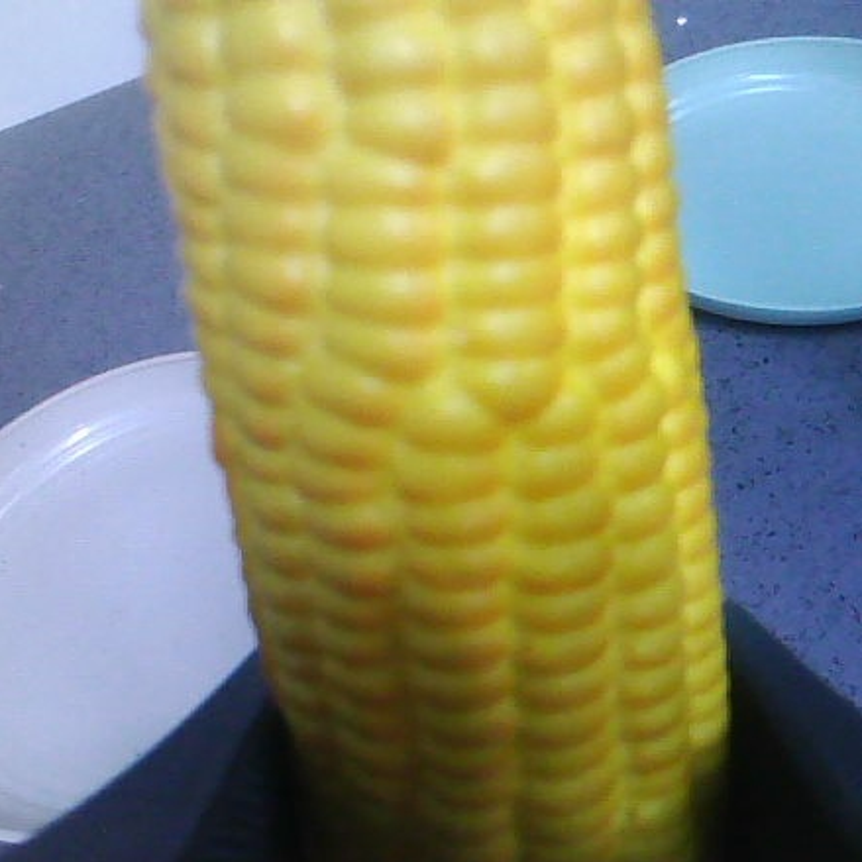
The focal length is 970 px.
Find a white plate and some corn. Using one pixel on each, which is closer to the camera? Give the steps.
White plate: at (73, 599), depth ≈ 36.0 cm
Corn: at (423, 195), depth ≈ 6.8 cm
Comparison: 6.8 < 36.0
Answer: corn
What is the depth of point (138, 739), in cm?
32.1
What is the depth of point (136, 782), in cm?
7.9
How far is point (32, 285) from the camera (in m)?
0.488
